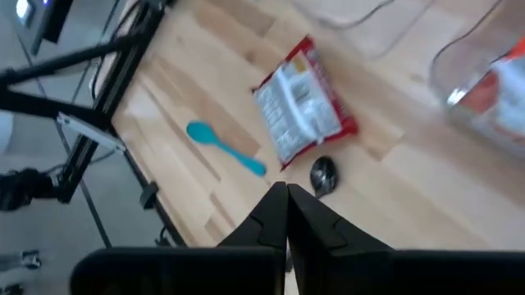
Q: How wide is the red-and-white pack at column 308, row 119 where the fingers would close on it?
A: 0.100 m
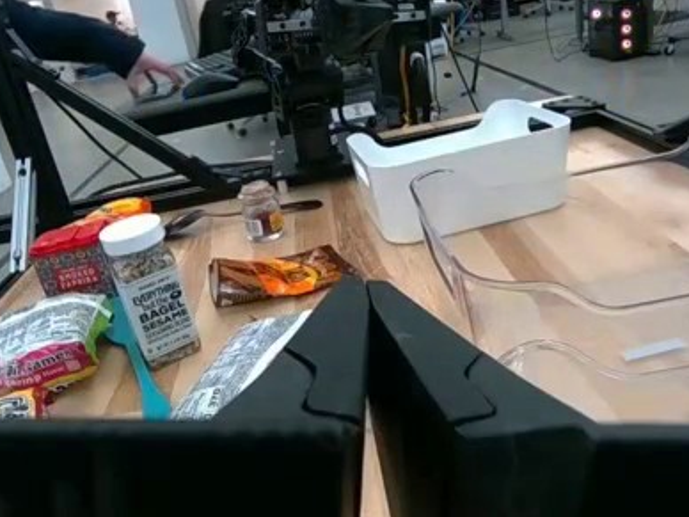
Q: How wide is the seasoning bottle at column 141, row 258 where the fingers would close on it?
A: 0.044 m
